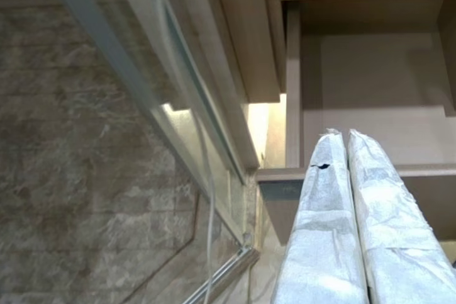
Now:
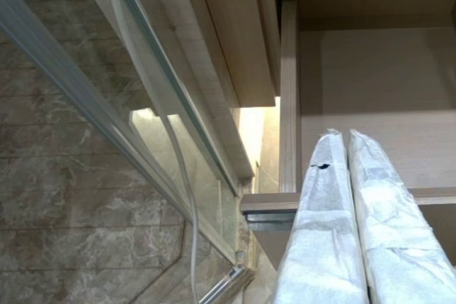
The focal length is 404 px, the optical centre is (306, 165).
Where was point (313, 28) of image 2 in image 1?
[314, 33]
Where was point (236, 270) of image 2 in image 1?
[243, 250]
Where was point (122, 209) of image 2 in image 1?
[139, 196]
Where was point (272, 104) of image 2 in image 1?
[277, 100]
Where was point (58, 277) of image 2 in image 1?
[82, 256]
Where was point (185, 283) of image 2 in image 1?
[198, 261]
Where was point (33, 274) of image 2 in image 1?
[59, 253]
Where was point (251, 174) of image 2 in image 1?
[257, 165]
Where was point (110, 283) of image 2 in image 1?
[129, 262]
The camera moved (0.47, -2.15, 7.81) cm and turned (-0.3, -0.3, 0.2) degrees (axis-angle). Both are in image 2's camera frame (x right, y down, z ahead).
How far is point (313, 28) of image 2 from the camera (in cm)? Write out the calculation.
In image 1: (314, 33)
Lens distortion: small
Corrected for the turn = (314, 33) rotated by (0.3, 0.3, -0.2) degrees = (316, 31)
Parallax in x = 316 − 313 = 3 px, too small to triangulate
Estimated depth ≈ 63.6 cm
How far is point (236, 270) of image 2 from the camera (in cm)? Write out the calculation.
In image 1: (243, 250)
Lens distortion: small
Corrected for the turn = (243, 250) rotated by (0.3, 0.3, -0.2) degrees = (246, 248)
Parallax in y = 248 − 270 = -22 px
Pixels from centre = 248 − 165 = 83 px
Depth = (focal length × move down − pixels from centre × move ahead) / parallax = (404 × (-2.15) − 83 × 7.81) / (-22) = (-868.6 − 648.23) / (-22) = -1516.83 / (-22) = 68.9 cm
